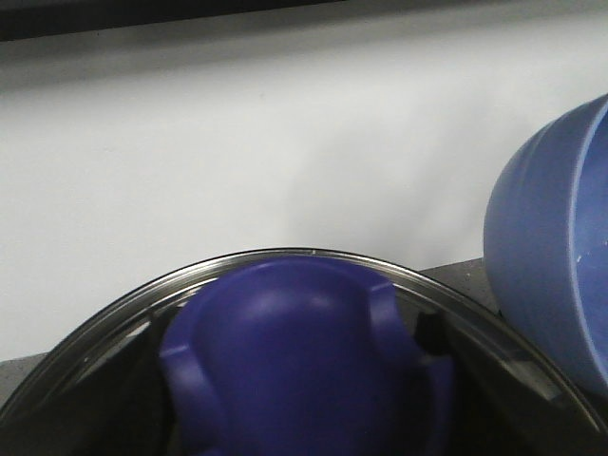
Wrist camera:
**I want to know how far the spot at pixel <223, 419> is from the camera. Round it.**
About 9 cm from the camera.

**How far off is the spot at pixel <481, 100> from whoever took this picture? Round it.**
It's 43 cm away.

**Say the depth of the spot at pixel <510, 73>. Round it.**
About 42 cm.

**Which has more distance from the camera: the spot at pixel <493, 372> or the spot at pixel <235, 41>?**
I think the spot at pixel <235, 41>.

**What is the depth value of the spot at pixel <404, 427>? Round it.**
Depth: 10 cm.

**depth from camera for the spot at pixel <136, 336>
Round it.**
Maybe 9 cm.

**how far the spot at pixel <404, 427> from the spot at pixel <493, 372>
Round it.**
About 2 cm.

